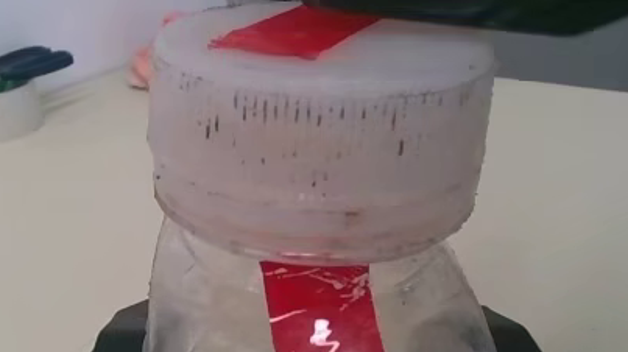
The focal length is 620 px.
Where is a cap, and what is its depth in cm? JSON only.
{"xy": [340, 158], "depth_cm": 5.7}
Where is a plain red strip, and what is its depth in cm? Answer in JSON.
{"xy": [315, 38], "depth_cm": 6.5}
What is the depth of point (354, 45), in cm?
6.3
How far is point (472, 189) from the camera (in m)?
0.065
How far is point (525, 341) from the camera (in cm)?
7.1
